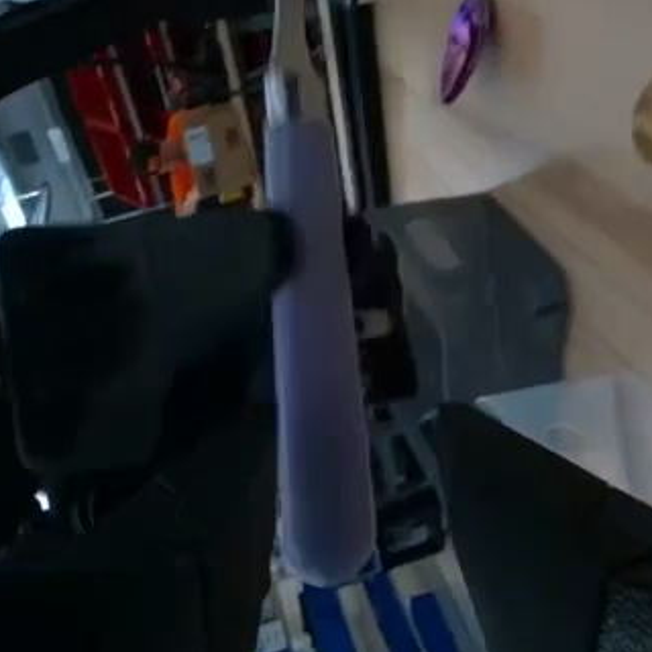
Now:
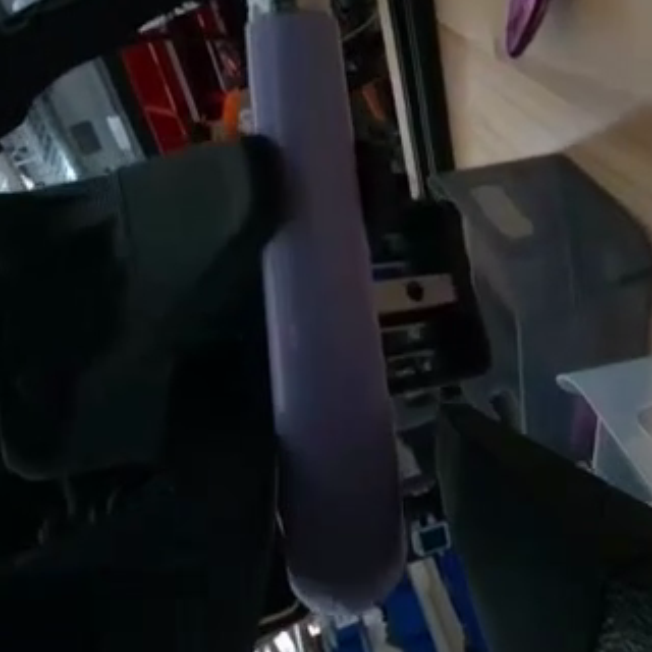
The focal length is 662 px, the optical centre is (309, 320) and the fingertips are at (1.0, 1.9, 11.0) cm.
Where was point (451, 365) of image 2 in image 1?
[383, 389]
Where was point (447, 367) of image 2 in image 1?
[380, 390]
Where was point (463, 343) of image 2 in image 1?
[395, 369]
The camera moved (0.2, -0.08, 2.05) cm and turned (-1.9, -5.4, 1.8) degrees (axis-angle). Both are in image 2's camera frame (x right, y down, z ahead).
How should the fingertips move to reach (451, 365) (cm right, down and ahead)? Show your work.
Match in image 1: (383, 389)
Lens distortion: small
Corrected for the turn = (383, 389) rotated by (1.9, 5.4, -1.8) degrees = (449, 364)
Parallax in x = 449 − 451 = -2 px, too small to triangulate
Depth ≈ 17.9 cm
Right of the camera = (x − centre x) × depth ÷ focal length = (451 − 309) × 17.9 ÷ 662 = 3.8 cm
Down from the camera = (y − centre y) × depth ÷ focal length = (365 − 320) × 17.9 ÷ 662 = 1.2 cm
From the fingertips = (right, down, depth) − fingertips = (3.8, 1.2, 17.9) − (1.0, 1.9, 11.0) = (2.8, -0.7, 6.9) cm
Between the fingers? no
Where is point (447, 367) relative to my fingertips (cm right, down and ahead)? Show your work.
Match in image 1: (380, 390)
Lens distortion: small
Corrected for the turn = (380, 390) rotated by (1.9, 5.4, -1.8) degrees = (445, 365)
Parallax in x = 445 − 447 = -2 px, too small to triangulate
Depth ≈ 17.8 cm
Right of the camera = (x − centre x) × depth ÷ focal length = (447 − 309) × 17.8 ÷ 662 = 3.7 cm
Down from the camera = (y − centre y) × depth ÷ focal length = (367 − 320) × 17.8 ÷ 662 = 1.3 cm
From the fingertips = (right, down, depth) − fingertips = (3.7, 1.3, 17.8) − (1.0, 1.9, 11.0) = (2.7, -0.6, 6.8) cm
Between the fingers? no
